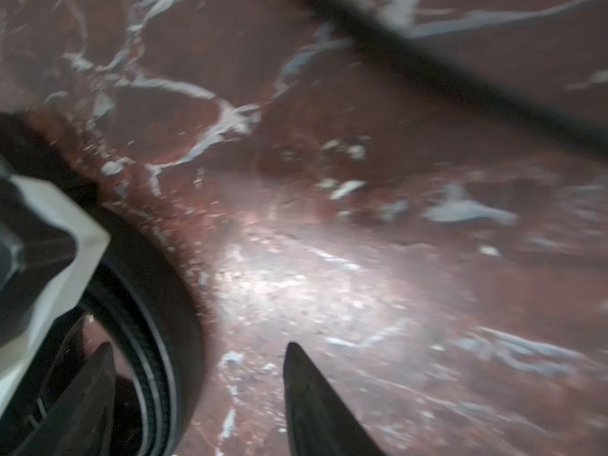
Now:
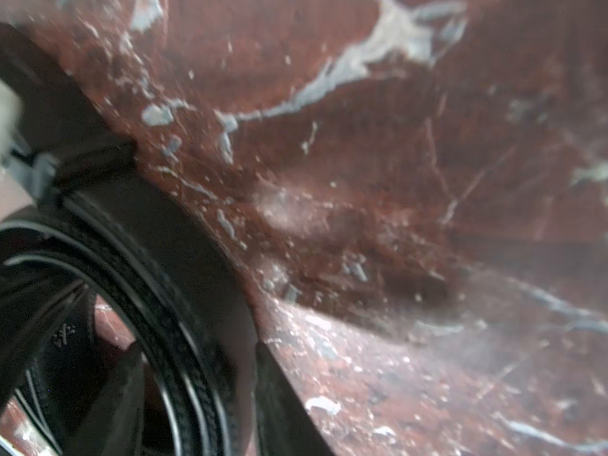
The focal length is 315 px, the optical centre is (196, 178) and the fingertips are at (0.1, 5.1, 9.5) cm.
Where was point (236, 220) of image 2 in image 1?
[165, 232]
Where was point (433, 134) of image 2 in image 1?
[256, 170]
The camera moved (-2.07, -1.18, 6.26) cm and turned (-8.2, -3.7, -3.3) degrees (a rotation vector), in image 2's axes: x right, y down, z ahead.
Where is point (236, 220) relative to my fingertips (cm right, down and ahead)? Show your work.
In image 1: (165, 232)
Lens distortion: small
Corrected for the turn = (165, 232) rotated by (8.2, 3.7, 3.3) degrees = (184, 185)
Parallax in x = 184 - 236 = -52 px
Pixels from centre = 184 - 196 = -12 px
Depth = (focal length * move right - pixels from centre * move ahead) / parallax = (315 * (-2.07) - (-12) * 6.26) / (-52) = (-652.05 - (-75.12)) / (-52) = -576.93 / (-52) = 11.1 cm
Right of the camera = (x - centre x) * depth / focal length = (236 - 196) * 11.1 / 315 = 1.4 cm
Down from the camera = (y - centre y) * depth / focal length = (220 - 178) * 11.1 / 315 = 1.5 cm
From the fingertips = (right, down, depth) - fingertips = (1.4, 1.5, 11.1) - (0.1, 5.1, 9.5) = (1.3, -3.6, 1.6) cm
Between the fingers? no
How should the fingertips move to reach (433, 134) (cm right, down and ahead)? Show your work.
In image 1: (256, 170)
Lens distortion: small
Corrected for the turn = (256, 170) rotated by (8.2, 3.7, 3.3) degrees = (280, 128)
Parallax in x = 280 - 433 = -153 px
Pixels from centre = 280 - 196 = 84 px
Depth = (focal length * move right - pixels from centre * move ahead) / parallax = (315 * (-2.07) - 84 * 6.26) / (-153) = (-652.05 - 525.84) / (-153) = -1177.89 / (-153) = 7.7 cm
Right of the camera = (x - centre x) * depth / focal length = (433 - 196) * 7.7 / 315 = 5.8 cm
Down from the camera = (y - centre y) * depth / focal length = (134 - 178) * 7.7 / 315 = -1.1 cm
From the fingertips = (right, down, depth) - fingertips = (5.8, -1.1, 7.7) - (0.1, 5.1, 9.5) = (5.7, -6.2, -1.8) cm
Between the fingers? no
